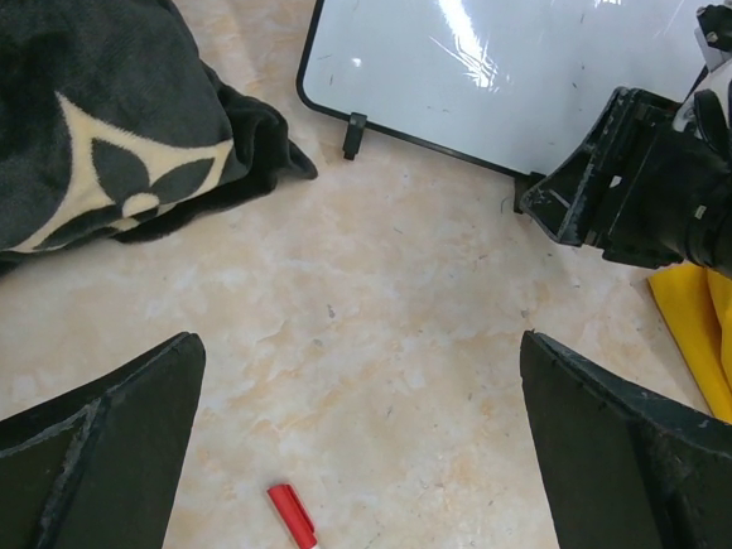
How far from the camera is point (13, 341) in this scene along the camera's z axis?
33.8 cm

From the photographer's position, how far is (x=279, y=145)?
0.415 m

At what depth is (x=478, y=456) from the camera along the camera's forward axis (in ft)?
1.225

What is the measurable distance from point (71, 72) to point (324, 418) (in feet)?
0.820

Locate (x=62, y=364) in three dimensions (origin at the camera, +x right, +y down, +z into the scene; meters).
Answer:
(-0.192, 0.057, 0.339)

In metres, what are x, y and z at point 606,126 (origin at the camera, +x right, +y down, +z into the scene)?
(0.145, -0.089, 0.331)

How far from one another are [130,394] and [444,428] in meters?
0.302

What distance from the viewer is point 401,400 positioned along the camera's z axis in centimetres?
37.8

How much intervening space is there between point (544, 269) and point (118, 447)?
0.407 m

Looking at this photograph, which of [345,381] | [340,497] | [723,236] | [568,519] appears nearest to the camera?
[568,519]

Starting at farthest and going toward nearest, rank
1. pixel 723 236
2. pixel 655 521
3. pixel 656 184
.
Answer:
pixel 656 184
pixel 723 236
pixel 655 521

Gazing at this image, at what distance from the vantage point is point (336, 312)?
0.396m

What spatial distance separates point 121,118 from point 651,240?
12.80 inches

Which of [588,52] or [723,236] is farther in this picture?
[588,52]

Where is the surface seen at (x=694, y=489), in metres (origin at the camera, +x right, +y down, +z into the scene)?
(0.043, 0.028, 0.072)

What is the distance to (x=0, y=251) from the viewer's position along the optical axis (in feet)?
1.019

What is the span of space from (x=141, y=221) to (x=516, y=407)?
298mm

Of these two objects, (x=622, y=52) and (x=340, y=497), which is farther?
(x=622, y=52)

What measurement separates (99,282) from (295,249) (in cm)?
13.8

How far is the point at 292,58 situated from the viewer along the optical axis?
498mm

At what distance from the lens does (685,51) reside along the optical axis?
0.409 m

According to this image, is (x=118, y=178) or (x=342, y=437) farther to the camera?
(x=342, y=437)

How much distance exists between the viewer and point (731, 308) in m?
0.412
